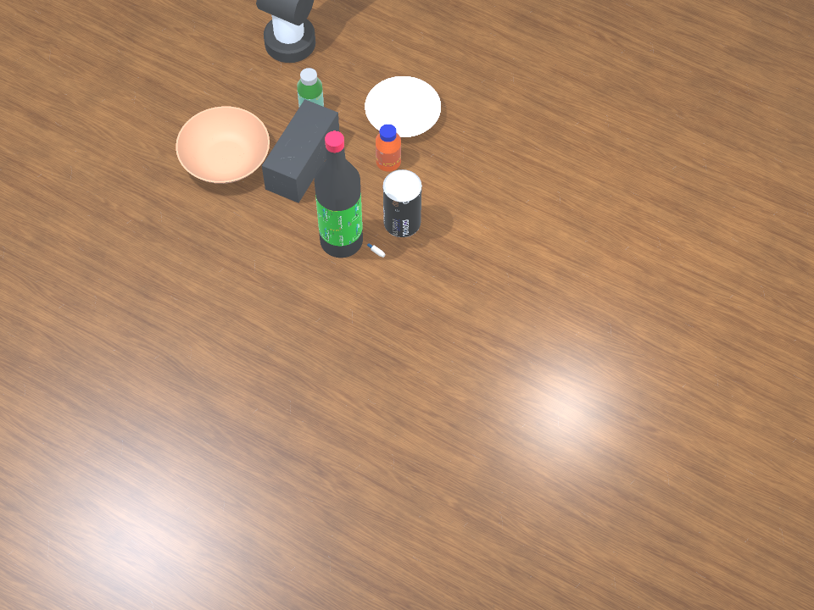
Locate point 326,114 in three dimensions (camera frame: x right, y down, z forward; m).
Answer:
(-0.145, -0.341, 2.503)

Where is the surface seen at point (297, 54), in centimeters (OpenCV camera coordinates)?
(-20.7, -47.3, 263.5)

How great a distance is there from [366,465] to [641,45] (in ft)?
3.319

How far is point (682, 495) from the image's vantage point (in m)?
2.232

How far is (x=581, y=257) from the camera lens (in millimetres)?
2448

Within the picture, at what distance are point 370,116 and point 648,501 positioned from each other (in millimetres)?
871

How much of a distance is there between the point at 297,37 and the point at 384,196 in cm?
43.5

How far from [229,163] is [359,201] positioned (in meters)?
0.331

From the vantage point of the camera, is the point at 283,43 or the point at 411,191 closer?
the point at 411,191

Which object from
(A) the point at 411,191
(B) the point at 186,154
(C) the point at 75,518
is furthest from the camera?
(B) the point at 186,154

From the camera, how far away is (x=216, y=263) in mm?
2440

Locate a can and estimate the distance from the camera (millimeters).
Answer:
(402, 203), 2368 millimeters

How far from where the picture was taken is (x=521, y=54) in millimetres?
2669

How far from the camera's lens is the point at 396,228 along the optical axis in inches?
96.02

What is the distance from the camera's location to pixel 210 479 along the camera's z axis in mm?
2242

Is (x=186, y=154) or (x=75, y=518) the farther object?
(x=186, y=154)

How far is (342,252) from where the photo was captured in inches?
95.72

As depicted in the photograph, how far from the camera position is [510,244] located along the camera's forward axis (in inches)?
96.88
